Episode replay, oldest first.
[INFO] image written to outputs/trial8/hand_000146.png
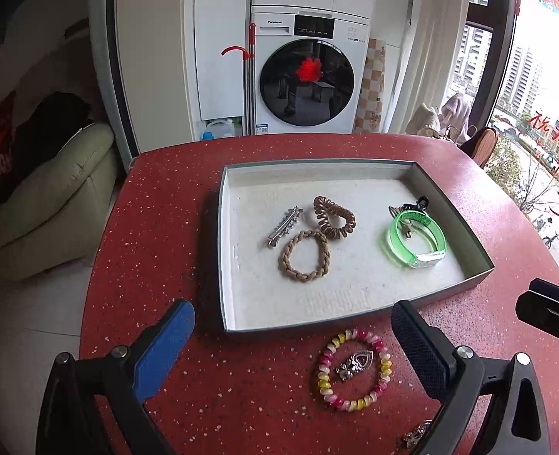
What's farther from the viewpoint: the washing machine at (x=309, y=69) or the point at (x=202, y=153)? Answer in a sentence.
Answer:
Between the point at (x=202, y=153) and the washing machine at (x=309, y=69), the one that lies farther from the camera is the washing machine at (x=309, y=69).
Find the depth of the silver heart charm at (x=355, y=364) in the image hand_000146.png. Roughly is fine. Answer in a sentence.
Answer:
The distance from the camera to the silver heart charm at (x=355, y=364) in the image hand_000146.png is 0.16 m.
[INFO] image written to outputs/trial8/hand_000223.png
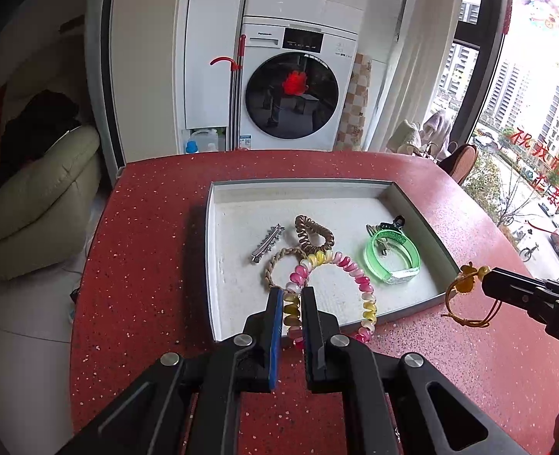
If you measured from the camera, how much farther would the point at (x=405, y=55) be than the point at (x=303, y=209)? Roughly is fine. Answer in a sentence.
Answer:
How much farther the point at (x=405, y=55) is than the point at (x=303, y=209) from the camera: 0.53 m.
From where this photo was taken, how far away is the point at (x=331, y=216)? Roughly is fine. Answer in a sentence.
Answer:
The z-distance from the camera to the point at (x=331, y=216) is 0.33 m.
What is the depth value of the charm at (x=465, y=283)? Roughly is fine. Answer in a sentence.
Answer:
The distance from the camera to the charm at (x=465, y=283) is 0.13 m.
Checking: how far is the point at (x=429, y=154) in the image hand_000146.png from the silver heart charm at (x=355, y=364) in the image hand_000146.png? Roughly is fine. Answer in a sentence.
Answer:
From the point at (x=429, y=154) in the image hand_000146.png to the silver heart charm at (x=355, y=364) in the image hand_000146.png it is 0.46 m.
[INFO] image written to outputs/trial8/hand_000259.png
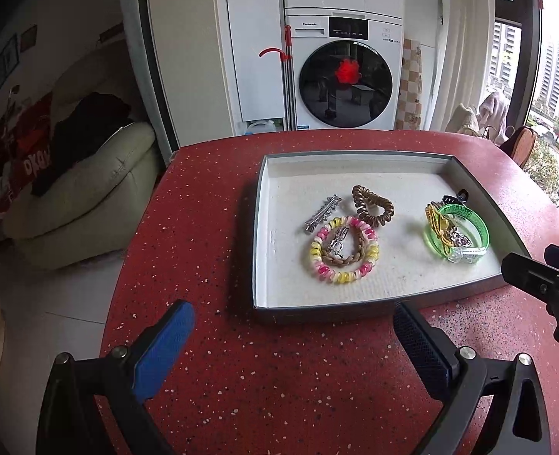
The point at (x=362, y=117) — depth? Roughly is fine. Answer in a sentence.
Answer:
The z-distance from the camera to the point at (x=362, y=117) is 1.14 m.
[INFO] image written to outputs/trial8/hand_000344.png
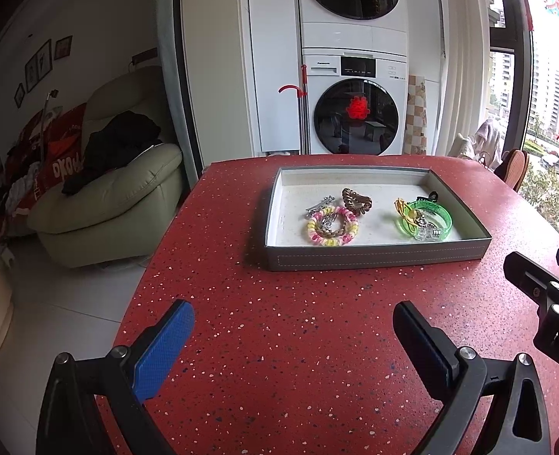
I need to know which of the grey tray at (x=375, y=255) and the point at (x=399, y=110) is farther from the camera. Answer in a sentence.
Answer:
Of the pair the grey tray at (x=375, y=255) and the point at (x=399, y=110), the one farther out is the point at (x=399, y=110).
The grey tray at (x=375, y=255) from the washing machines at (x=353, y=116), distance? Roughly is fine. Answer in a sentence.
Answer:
The grey tray at (x=375, y=255) and the washing machines at (x=353, y=116) sit about 1.18 m from each other.
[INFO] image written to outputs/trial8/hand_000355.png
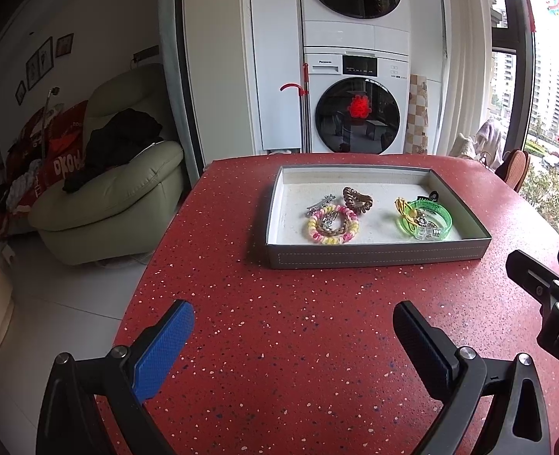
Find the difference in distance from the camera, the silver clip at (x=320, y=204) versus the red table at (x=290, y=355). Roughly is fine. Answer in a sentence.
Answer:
The extra depth of the silver clip at (x=320, y=204) over the red table at (x=290, y=355) is 0.16 m.
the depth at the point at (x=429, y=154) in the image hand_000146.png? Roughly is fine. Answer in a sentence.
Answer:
The point at (x=429, y=154) in the image hand_000146.png is at a depth of 0.42 m.
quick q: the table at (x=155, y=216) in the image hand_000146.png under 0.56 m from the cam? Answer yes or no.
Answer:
Yes
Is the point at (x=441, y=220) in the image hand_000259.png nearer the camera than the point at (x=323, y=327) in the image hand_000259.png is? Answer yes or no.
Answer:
No
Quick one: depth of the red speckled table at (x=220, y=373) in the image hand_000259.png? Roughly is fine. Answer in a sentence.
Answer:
Along the camera's viewing axis, the red speckled table at (x=220, y=373) in the image hand_000259.png is 0.15 m out.
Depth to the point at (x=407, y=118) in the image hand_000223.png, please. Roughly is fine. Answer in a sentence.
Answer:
Seen from the camera, the point at (x=407, y=118) in the image hand_000223.png lies at a depth of 1.02 m.
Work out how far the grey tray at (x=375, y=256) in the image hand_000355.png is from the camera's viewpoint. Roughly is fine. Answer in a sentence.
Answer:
The grey tray at (x=375, y=256) in the image hand_000355.png appears at a camera distance of 0.24 m.
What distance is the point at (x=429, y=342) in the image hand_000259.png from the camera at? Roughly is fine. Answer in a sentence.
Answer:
Relative to the camera, the point at (x=429, y=342) in the image hand_000259.png sits at a depth of 0.07 m.
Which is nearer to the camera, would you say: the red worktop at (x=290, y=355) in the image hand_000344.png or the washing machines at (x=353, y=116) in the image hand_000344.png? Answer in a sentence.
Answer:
Of the red worktop at (x=290, y=355) in the image hand_000344.png and the washing machines at (x=353, y=116) in the image hand_000344.png, the one in front from the camera's view is the red worktop.
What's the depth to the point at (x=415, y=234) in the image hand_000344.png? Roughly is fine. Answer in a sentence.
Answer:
From the lens, the point at (x=415, y=234) in the image hand_000344.png is about 0.27 m away.
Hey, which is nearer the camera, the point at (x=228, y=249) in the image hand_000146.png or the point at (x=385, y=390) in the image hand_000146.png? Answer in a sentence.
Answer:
Of the point at (x=228, y=249) in the image hand_000146.png and the point at (x=385, y=390) in the image hand_000146.png, the lower depth value goes to the point at (x=385, y=390) in the image hand_000146.png.
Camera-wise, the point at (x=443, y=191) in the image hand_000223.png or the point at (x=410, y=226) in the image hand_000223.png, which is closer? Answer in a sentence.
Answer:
Checking the point at (x=443, y=191) in the image hand_000223.png against the point at (x=410, y=226) in the image hand_000223.png, the one with less depth is the point at (x=410, y=226) in the image hand_000223.png.
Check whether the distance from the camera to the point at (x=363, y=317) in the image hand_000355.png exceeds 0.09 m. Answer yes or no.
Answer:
Yes
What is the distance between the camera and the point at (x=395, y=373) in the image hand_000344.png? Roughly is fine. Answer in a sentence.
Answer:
The point at (x=395, y=373) in the image hand_000344.png is at a depth of 0.15 m.
